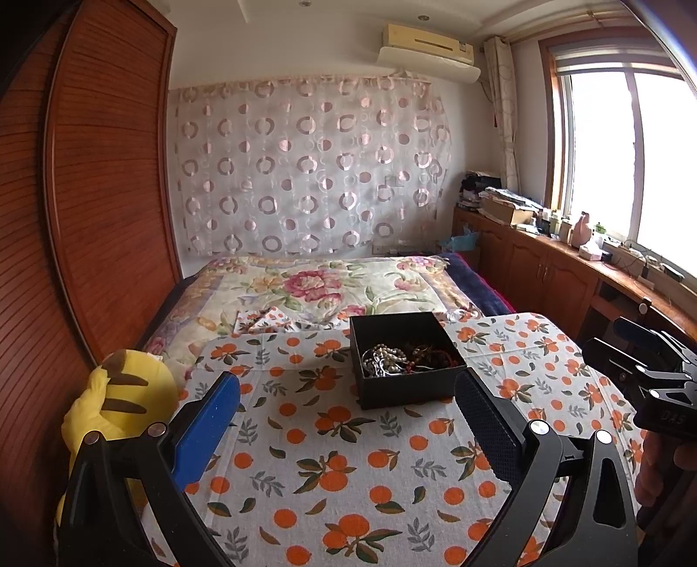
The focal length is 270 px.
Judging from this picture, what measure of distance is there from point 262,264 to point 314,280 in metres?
0.352

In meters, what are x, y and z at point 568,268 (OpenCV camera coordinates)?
(1.193, -0.155, 1.083)

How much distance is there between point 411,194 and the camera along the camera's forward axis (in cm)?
207.2

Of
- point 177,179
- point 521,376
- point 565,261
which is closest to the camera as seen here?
point 521,376

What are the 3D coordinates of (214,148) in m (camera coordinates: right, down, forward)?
(-1.035, -1.149, 1.666)

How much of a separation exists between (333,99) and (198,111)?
3.541ft

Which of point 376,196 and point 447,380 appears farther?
point 376,196

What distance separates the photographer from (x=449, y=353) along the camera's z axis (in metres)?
0.328

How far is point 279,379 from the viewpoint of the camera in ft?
1.133

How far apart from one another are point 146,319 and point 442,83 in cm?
264.9

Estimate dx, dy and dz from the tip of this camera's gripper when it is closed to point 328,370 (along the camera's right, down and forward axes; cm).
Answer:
(-2.7, 6.7, 23.5)

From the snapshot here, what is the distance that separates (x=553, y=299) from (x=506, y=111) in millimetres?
1551

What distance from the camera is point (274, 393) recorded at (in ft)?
1.060

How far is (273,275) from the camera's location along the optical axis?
1.308 metres

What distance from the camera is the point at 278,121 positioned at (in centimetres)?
166.9

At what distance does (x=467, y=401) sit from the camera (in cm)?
9.4

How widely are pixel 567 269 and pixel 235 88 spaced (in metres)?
2.558

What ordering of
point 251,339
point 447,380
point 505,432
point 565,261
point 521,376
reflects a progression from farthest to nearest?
1. point 565,261
2. point 251,339
3. point 521,376
4. point 447,380
5. point 505,432

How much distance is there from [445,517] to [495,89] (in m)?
2.606

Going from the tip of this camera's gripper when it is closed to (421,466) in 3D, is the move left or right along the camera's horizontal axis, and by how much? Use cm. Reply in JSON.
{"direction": "right", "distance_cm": 7.6}

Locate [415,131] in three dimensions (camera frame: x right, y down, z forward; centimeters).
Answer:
(54.5, -134.0, 183.6)

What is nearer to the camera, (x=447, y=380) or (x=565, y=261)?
(x=447, y=380)

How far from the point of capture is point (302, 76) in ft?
5.003

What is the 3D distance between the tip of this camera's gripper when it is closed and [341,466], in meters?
0.172

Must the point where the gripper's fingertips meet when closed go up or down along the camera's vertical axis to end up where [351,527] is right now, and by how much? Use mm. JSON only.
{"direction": "down", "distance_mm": 170}

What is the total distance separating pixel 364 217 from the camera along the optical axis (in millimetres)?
2132
